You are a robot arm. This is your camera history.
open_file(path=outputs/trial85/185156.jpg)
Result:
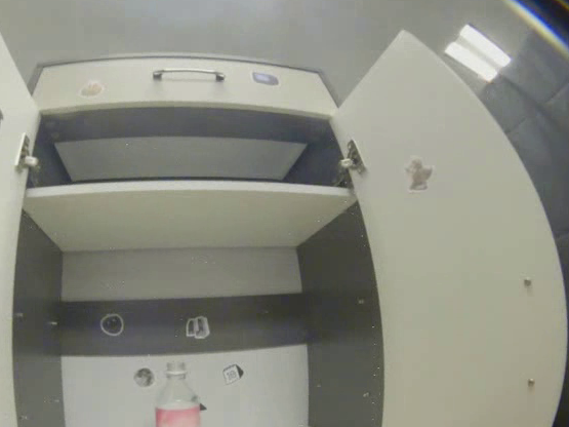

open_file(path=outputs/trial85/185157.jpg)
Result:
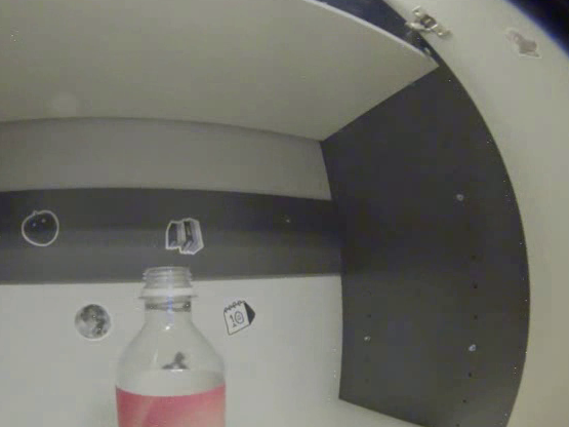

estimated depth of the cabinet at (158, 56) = 0.285 m
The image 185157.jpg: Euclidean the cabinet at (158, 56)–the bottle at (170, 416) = 0.345 m
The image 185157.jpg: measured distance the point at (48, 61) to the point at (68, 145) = 0.125 m
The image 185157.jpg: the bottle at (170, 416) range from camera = 0.123 m
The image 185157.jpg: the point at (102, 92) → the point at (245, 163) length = 0.205 m
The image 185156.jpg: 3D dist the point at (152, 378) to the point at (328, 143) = 0.590 m
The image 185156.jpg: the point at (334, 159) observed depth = 0.584 m
